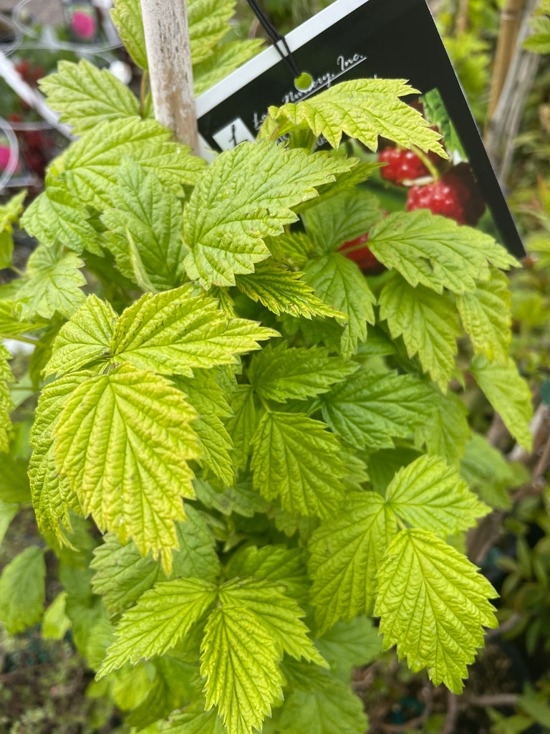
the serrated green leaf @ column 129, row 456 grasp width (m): 0.046
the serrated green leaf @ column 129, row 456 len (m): 0.068
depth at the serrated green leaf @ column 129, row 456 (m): 0.251
